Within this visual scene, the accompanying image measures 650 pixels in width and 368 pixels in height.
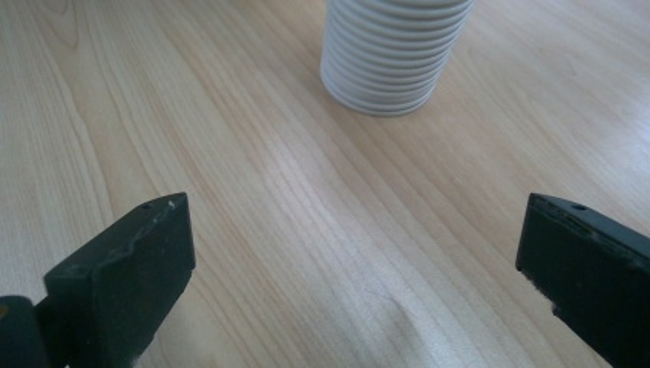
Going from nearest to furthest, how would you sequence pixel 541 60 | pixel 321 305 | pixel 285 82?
pixel 321 305
pixel 285 82
pixel 541 60

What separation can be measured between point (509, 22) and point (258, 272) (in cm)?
26.7

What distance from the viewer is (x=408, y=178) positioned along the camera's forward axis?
0.579ft

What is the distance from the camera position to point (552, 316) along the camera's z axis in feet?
0.474

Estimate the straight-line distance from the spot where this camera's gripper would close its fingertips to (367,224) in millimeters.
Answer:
52

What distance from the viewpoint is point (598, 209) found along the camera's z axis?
0.175m

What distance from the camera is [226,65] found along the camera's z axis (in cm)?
21.1

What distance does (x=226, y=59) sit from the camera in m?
0.214

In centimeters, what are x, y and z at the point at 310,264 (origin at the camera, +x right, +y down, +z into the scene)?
(-0.6, 3.6, 14.9)

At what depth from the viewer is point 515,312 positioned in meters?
0.144

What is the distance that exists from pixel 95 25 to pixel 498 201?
0.904 ft

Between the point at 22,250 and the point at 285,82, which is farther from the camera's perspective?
the point at 285,82

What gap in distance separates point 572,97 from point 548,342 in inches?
6.47

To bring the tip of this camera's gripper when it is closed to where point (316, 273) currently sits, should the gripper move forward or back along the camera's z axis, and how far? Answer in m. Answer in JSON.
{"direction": "forward", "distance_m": 0.035}

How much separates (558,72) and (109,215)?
0.291 m

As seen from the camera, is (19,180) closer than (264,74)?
Yes

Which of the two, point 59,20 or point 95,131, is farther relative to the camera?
point 59,20

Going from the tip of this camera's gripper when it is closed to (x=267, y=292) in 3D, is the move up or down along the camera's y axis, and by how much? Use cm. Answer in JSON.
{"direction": "down", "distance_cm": 4.0}

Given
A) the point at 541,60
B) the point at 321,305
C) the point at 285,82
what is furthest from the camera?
the point at 541,60

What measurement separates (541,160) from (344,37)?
0.131 meters

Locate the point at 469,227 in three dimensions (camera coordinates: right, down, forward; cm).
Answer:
(7.2, 2.2, 16.4)

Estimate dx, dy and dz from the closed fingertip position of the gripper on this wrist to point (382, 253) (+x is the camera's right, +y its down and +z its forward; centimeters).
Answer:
(1.8, 2.6, 4.2)

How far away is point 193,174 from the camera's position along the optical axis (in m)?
0.169

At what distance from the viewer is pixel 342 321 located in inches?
5.42

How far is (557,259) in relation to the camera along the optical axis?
0.075m

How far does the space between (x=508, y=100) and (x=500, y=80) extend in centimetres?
1.8

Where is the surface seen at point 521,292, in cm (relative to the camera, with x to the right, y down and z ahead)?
(8.9, 4.9, 14.9)
